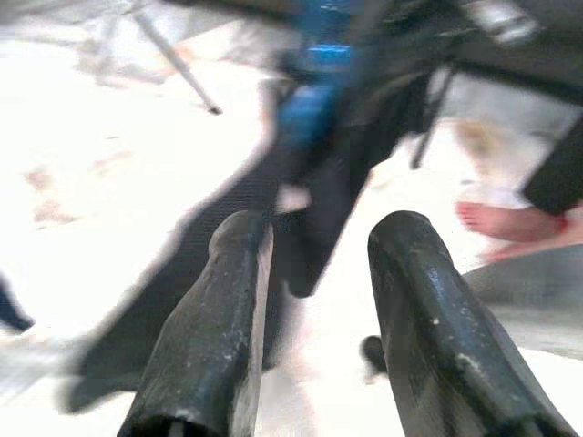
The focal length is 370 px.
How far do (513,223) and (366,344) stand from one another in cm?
50.3

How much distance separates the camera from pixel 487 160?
1.086m

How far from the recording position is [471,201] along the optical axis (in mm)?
1002

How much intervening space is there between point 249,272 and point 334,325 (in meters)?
0.765

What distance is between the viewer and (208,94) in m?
1.161

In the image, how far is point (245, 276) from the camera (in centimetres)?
6.8

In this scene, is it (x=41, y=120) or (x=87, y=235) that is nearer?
(x=87, y=235)

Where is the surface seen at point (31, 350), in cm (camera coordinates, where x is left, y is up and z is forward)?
(52.9, -26.5, 73.6)

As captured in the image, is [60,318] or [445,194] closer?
[60,318]

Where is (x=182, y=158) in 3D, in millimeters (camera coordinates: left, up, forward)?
(304, 172, 1014)

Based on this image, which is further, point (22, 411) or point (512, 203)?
point (512, 203)

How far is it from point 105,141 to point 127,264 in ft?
1.315

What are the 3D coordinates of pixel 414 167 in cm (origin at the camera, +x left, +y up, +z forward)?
(-35.4, 15.5, 105.2)

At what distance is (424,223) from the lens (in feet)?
0.303

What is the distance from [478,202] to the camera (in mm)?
1001

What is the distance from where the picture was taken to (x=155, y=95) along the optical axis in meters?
1.139

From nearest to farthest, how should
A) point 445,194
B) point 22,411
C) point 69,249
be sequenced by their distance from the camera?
point 22,411
point 69,249
point 445,194

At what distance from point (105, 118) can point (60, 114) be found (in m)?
0.134

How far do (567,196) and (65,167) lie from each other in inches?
49.27

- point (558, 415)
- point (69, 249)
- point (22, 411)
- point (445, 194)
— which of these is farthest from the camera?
point (445, 194)

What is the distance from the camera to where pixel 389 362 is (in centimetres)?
8.5

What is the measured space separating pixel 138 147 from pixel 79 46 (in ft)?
1.752

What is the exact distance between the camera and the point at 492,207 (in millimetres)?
963
